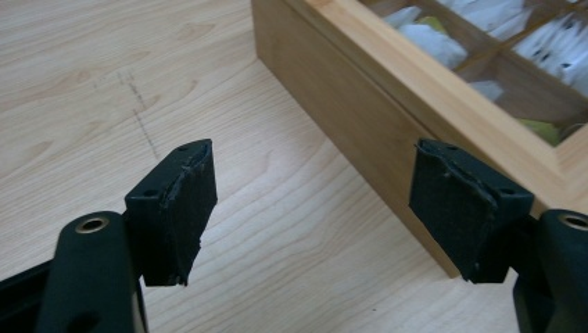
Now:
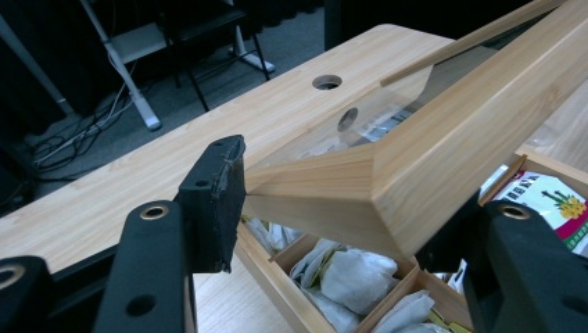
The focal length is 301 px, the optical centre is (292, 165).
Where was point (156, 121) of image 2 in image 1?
out of view
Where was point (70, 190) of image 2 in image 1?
out of view
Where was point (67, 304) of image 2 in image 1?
on the gripper
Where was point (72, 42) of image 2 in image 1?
out of view
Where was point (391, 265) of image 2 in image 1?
[461, 52]
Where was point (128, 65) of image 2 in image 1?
out of view
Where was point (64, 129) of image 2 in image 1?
out of view
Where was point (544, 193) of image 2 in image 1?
out of view
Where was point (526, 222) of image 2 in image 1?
on the gripper
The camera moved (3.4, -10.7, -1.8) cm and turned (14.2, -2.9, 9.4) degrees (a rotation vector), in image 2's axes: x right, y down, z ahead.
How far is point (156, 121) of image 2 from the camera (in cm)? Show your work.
In image 1: out of view, so can't triangulate
Estimated depth ≈ 163.4 cm
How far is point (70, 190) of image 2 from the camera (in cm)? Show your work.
In image 1: out of view, so can't triangulate
Estimated depth ≈ 39.5 cm
